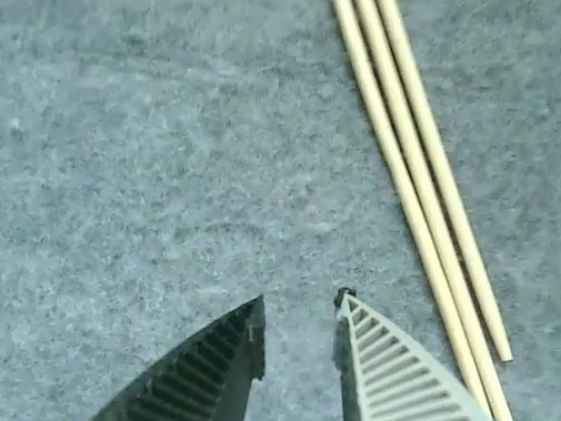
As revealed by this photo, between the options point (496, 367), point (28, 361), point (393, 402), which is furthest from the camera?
point (28, 361)

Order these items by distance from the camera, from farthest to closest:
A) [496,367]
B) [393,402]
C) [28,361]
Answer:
[28,361]
[496,367]
[393,402]

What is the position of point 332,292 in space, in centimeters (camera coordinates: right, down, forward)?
(2.0, 3.1, 18.8)

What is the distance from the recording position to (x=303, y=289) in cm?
18.9

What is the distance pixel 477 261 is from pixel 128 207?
5.34 inches

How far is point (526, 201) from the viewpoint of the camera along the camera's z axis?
18.3 centimetres

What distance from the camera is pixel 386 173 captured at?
0.625 feet

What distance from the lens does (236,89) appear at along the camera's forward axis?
20.1 cm

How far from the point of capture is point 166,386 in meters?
0.09

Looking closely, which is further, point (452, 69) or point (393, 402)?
point (452, 69)

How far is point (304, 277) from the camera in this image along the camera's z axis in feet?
0.62

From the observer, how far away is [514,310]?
0.590ft

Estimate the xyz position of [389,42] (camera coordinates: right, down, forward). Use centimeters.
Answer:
(4.2, -6.4, 19.5)

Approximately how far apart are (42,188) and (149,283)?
0.06 m

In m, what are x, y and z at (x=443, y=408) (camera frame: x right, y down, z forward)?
(0.028, 0.034, 0.084)

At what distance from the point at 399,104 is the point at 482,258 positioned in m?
0.07

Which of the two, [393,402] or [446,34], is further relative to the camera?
[446,34]

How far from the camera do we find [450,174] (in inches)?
7.30

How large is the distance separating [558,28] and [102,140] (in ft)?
0.59

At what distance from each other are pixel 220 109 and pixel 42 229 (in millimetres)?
87

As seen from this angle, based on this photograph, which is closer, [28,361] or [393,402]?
[393,402]

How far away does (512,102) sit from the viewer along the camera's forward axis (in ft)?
0.61

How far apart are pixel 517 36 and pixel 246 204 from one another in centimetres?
11.9
